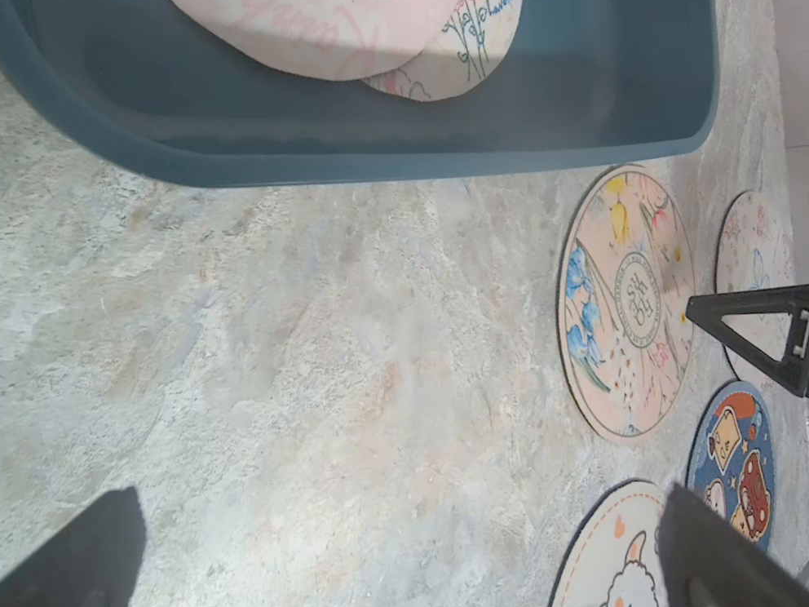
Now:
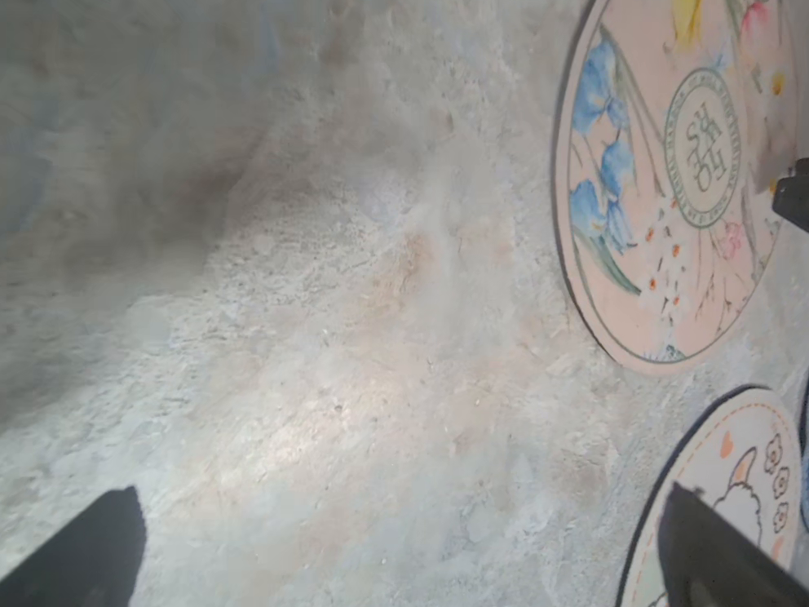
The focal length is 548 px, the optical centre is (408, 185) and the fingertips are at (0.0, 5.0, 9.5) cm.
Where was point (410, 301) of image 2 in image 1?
[388, 406]
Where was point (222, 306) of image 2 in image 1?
[280, 407]
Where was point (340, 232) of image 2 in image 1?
[347, 361]
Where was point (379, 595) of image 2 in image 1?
out of view
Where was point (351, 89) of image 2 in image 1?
[356, 276]
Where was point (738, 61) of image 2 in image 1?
[652, 245]
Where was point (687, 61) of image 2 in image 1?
[623, 250]
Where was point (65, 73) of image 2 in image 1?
[214, 277]
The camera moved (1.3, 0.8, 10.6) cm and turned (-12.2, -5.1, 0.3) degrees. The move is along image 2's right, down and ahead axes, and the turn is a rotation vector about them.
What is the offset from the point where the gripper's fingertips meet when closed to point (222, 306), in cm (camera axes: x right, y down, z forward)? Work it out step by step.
Match in image 1: (280, 407)
Lens distortion: small
Without the rotation = (280, 407) rotated by (12.2, 5.1, -0.3) degrees = (337, 278)
Parallax in x = 337 - 222 = 115 px
Pixels from centre = 337 - 408 = -71 px
Depth = (focal length * move right - pixels from centre * move ahead) / parallax = (548 * 1.3 - (-71) * 10.6) / 115 = (712.4 - (-752.6)) / 115 = 1465 / 115 = 12.7 cm
Right of the camera ~ -4.3 cm
Down from the camera ~ 2.6 cm
Offset = (right, down, depth) - fingertips = (-4.3, 2.6, 12.7) - (0.0, 5.0, 9.5) = (-4.3, -2.4, 3.2) cm
Between the fingers? no
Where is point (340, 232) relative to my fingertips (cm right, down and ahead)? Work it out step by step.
Match in image 1: (347, 361)
Lens distortion: small
Without the rotation = (347, 361) rotated by (12.2, 5.1, -0.3) degrees = (398, 238)
Parallax in x = 398 - 340 = 58 px
Pixels from centre = 398 - 408 = -10 px
Depth = (focal length * move right - pixels from centre * move ahead) / parallax = (548 * 1.3 - (-10) * 10.6) / 58 = (712.4 - (-106)) / 58 = 818.4 / 58 = 14.1 cm
Right of the camera = (x - centre x) * depth / focal length = (340 - 408) * 14.1 / 548 = -1.7 cm
Down from the camera = (y - centre y) * depth / focal length = (232 - 185) * 14.1 / 548 = 1.2 cm
Offset = (right, down, depth) - fingertips = (-1.7, 1.2, 14.1) - (0.0, 5.0, 9.5) = (-1.7, -3.8, 4.6) cm
Between the fingers? no
